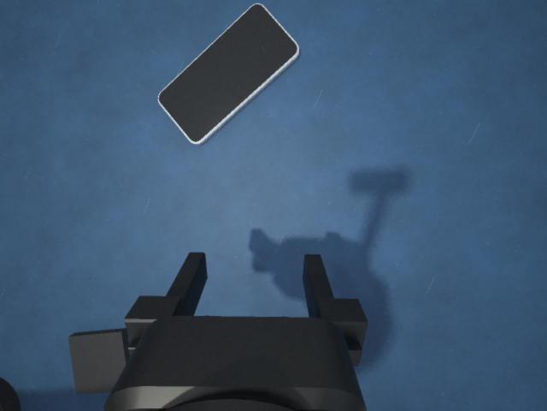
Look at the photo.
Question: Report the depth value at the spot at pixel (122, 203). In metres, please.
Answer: Its depth is about 0.307 metres.

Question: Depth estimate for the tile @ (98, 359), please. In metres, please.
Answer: It's about 0.303 metres away.

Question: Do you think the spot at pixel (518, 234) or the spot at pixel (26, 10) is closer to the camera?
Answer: The spot at pixel (518, 234) sits closer.

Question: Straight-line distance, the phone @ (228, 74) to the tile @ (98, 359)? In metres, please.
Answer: Best guess: 0.367 metres.

